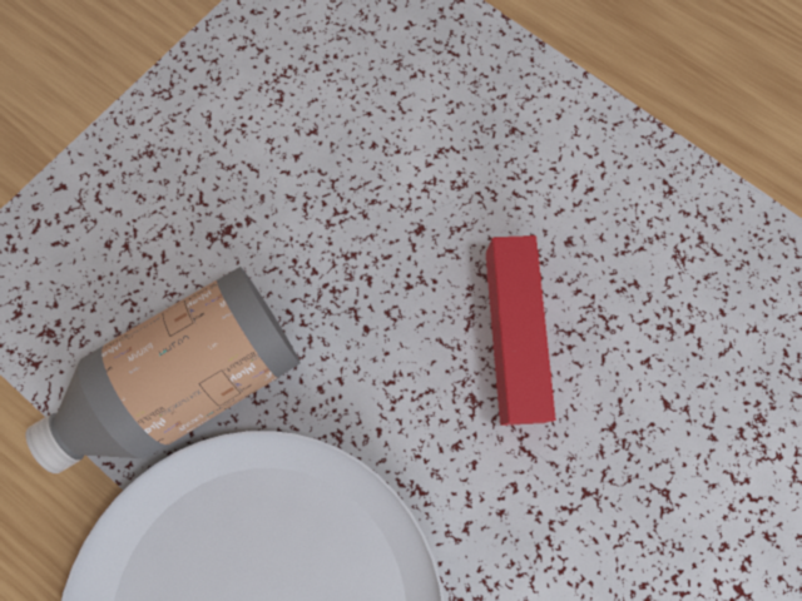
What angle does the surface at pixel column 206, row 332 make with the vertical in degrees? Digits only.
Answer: 90
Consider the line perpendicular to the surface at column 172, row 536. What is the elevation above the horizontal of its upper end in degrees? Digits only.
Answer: 90
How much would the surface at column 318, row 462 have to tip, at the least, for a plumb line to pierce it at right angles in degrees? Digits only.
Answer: 36
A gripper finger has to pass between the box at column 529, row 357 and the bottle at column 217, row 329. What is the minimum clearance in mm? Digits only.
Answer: 116
